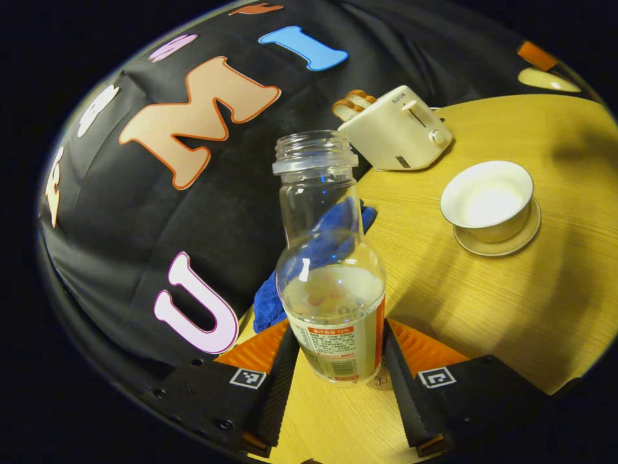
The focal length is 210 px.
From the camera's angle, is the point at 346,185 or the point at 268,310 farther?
the point at 268,310

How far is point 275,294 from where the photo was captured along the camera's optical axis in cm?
37.0

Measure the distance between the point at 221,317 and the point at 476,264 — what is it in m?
0.546

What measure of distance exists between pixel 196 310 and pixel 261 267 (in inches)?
10.49

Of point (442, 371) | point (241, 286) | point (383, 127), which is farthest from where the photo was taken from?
point (241, 286)

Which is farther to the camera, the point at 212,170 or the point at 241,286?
the point at 241,286

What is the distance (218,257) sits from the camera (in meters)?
0.497

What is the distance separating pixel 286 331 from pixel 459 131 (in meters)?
0.507

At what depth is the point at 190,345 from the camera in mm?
489

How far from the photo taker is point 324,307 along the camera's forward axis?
87 mm

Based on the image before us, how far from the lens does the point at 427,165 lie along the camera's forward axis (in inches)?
11.82

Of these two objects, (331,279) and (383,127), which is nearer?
(331,279)

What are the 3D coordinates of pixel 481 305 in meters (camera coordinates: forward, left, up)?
(0.112, -0.135, -0.069)

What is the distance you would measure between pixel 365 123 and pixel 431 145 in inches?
4.81

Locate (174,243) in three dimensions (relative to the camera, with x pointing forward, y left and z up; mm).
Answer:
(452, 351, -32)

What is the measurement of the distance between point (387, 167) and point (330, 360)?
1.376 feet

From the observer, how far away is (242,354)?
0.286ft

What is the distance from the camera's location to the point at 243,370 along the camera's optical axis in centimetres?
6.8

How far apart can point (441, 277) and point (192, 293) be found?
551mm

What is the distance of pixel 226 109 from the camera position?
38.5 cm

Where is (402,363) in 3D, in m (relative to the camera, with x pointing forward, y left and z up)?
(0.071, -0.041, -0.071)

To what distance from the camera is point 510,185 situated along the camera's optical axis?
0.118 meters

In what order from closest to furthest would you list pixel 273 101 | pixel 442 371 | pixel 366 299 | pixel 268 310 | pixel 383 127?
pixel 442 371 < pixel 366 299 < pixel 383 127 < pixel 268 310 < pixel 273 101
